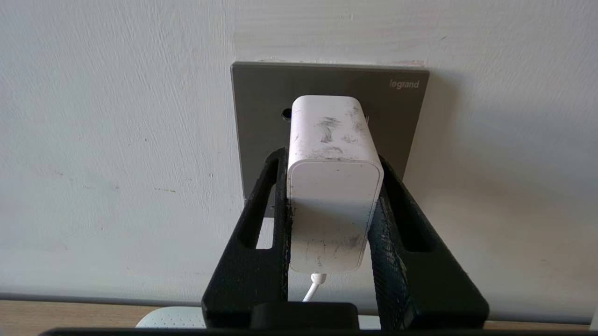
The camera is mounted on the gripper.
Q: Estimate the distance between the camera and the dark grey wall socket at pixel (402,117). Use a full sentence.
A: The dark grey wall socket at pixel (402,117) appears at a camera distance of 150 mm.
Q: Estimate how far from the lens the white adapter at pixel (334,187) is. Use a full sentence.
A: The distance from the camera to the white adapter at pixel (334,187) comes out to 99 mm.
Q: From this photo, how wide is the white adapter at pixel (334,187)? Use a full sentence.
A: Edge to edge, the white adapter at pixel (334,187) spans 30 mm.
